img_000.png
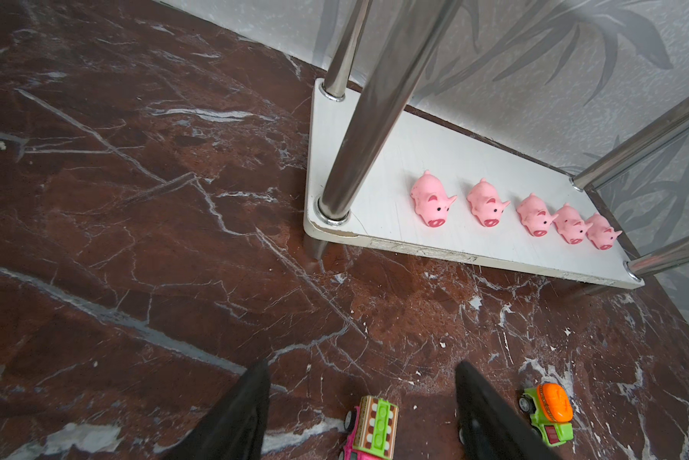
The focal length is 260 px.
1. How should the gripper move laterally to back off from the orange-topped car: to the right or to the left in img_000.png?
left
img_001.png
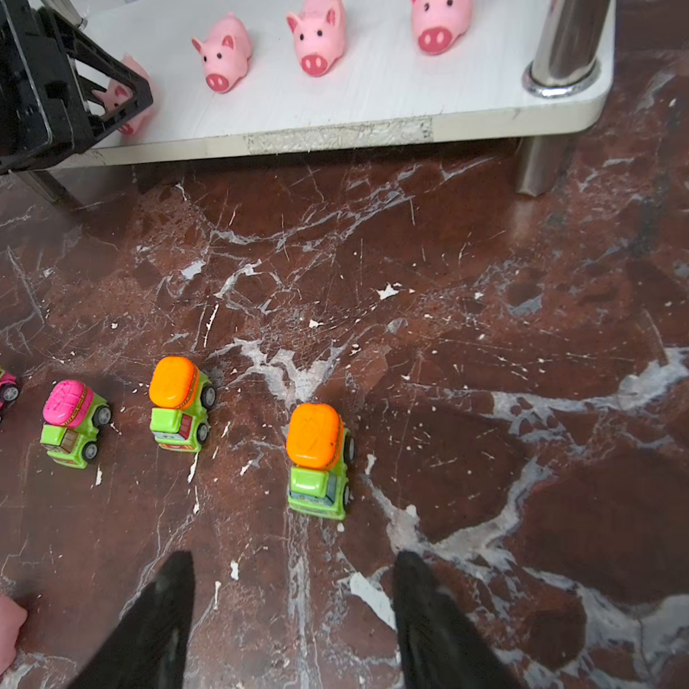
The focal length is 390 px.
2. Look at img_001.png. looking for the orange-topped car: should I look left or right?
left
